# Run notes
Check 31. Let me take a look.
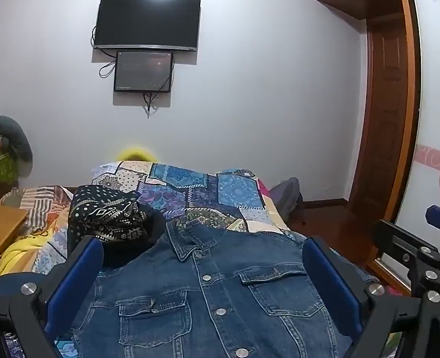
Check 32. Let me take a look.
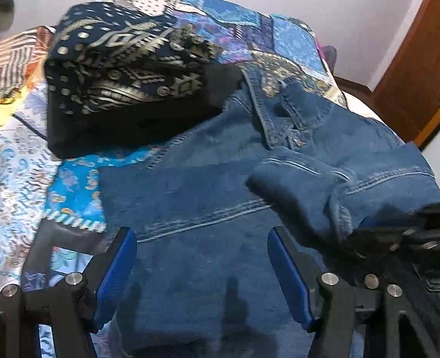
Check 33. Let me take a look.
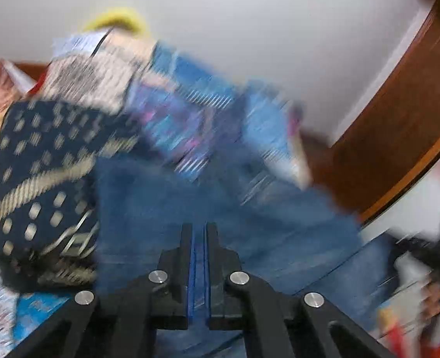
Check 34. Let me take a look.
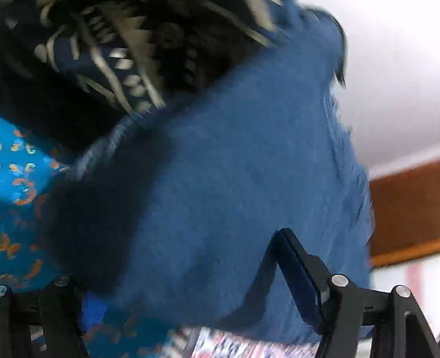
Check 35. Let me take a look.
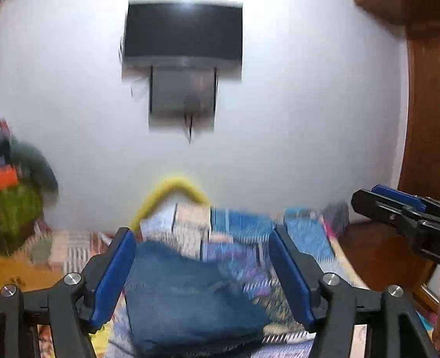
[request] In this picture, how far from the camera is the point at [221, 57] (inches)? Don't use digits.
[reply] Fifty-one inches.
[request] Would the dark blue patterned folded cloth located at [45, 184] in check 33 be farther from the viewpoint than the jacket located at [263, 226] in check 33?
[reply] No.
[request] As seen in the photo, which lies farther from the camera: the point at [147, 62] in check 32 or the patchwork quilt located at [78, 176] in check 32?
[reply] The patchwork quilt located at [78, 176] in check 32.
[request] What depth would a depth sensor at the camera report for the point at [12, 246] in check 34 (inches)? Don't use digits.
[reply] Three inches.
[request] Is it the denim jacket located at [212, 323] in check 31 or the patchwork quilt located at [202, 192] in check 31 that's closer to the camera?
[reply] The denim jacket.
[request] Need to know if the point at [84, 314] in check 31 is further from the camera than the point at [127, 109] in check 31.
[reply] No.
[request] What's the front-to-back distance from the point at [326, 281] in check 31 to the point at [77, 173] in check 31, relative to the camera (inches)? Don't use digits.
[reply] Fifty-eight inches.
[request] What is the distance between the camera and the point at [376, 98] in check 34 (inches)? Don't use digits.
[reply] Fifty-two inches.
